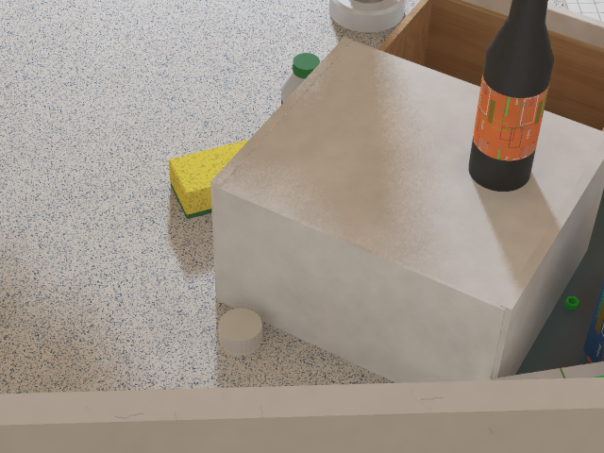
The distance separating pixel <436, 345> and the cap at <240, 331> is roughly 0.2m.
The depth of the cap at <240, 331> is 1.2m.
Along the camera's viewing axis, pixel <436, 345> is 1.2m out.
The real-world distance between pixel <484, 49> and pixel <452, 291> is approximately 0.5m.
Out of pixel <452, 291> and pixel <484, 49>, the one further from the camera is pixel <484, 49>.
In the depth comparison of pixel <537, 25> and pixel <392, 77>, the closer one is pixel <537, 25>.
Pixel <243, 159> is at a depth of 1.2m.
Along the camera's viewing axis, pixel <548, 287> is 1.2m out.
